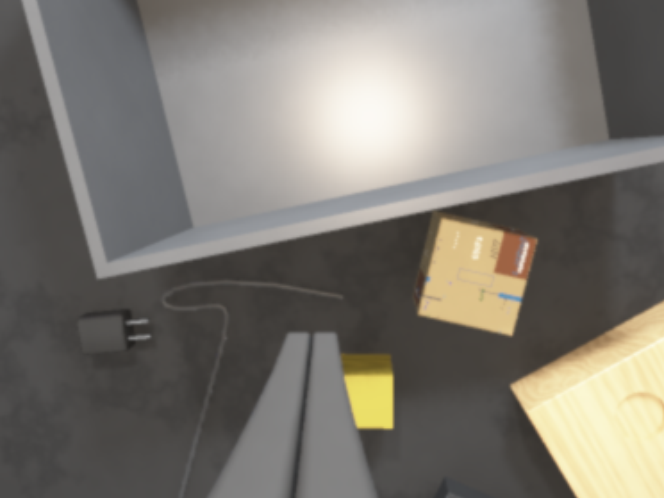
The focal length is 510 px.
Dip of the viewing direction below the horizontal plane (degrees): 79
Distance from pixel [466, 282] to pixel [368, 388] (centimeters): 10.6
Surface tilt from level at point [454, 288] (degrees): 0
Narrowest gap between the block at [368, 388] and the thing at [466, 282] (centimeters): 5.1
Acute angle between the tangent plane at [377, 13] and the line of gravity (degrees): 90
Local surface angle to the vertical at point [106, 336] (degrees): 90
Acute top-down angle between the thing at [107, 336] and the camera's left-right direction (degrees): 7
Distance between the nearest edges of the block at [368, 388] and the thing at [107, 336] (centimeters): 15.1
